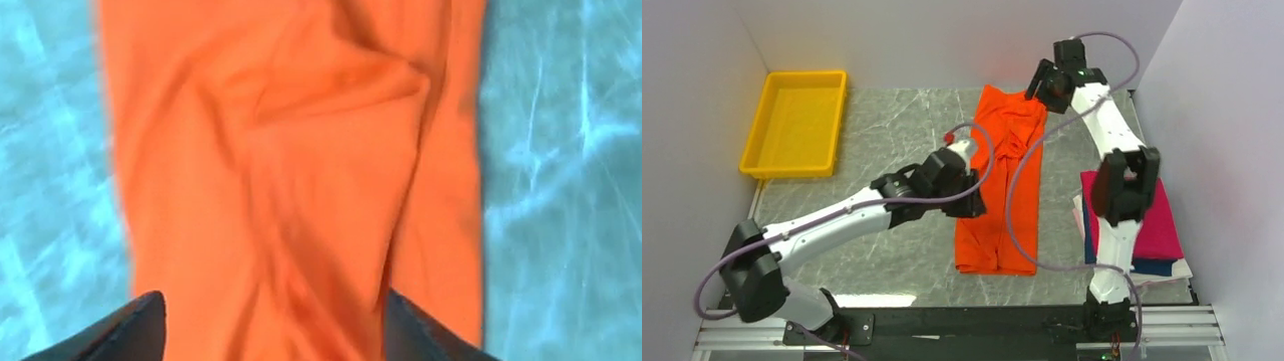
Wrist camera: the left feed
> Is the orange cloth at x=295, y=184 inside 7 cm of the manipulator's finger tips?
No
